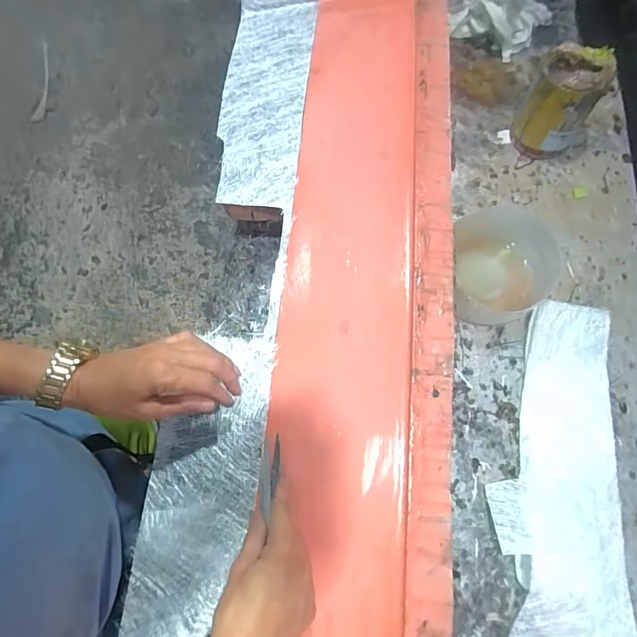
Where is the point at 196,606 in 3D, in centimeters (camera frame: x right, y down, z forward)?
(-11.6, 27.2, 39.7)

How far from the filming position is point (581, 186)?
71.1 cm

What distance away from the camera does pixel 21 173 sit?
1450mm

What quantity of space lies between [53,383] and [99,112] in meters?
1.509

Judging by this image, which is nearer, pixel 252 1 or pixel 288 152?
pixel 288 152

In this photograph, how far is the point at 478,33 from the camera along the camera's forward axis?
79.7cm

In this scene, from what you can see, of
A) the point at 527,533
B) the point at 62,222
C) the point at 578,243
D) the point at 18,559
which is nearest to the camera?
the point at 18,559

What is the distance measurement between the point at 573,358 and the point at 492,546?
28.0 centimetres

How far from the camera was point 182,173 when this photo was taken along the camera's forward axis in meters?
1.487

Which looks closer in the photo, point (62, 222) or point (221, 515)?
point (221, 515)

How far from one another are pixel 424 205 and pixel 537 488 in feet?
1.274

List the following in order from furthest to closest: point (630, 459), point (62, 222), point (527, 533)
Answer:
point (62, 222) > point (630, 459) > point (527, 533)

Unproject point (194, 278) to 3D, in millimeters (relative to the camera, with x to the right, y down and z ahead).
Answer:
(-413, -133, 1402)

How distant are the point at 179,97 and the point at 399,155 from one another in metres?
1.397

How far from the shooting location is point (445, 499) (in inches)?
16.44

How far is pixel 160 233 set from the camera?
55.78 inches

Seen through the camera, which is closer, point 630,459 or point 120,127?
point 630,459

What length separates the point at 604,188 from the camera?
711 millimetres

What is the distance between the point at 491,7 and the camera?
29.81 inches

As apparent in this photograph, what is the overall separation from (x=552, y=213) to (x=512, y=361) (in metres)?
0.269

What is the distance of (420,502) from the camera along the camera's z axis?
1.345ft

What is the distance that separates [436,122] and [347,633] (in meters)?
0.573

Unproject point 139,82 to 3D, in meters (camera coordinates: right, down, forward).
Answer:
(-0.659, -0.872, 1.548)
